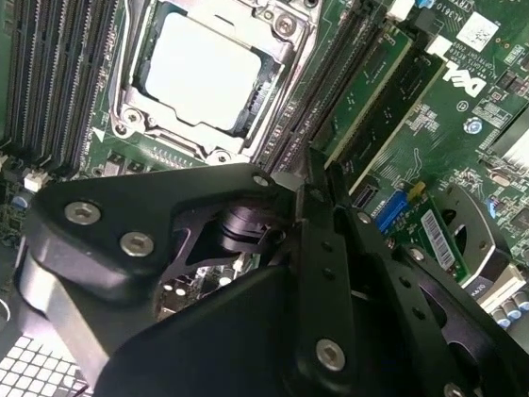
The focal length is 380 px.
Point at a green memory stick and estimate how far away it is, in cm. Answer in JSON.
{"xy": [368, 85], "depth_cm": 15.3}
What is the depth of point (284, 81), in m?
0.165
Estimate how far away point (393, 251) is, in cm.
12.4
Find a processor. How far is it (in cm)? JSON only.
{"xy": [201, 65], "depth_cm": 15.9}
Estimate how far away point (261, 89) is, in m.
0.165
